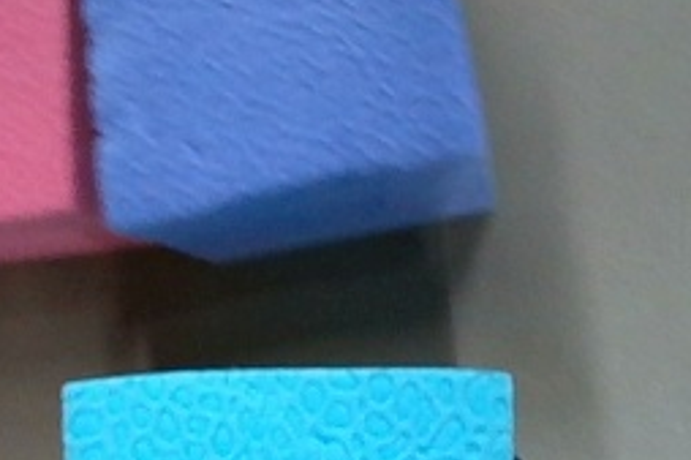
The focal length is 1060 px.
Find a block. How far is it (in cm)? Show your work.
Location: (276, 42)
Opposite edges: (95, 76), (455, 4)
Size in pixels = √((455 - 95)² + (76 - 4)²) = 367 px
Real size ≈ 5.6 cm
Depth = focal length × real size / size in pixels = 1060 × 5.6 / 367 = 16.2 cm
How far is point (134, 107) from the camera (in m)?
0.16
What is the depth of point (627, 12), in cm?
21.4
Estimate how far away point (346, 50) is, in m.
0.16
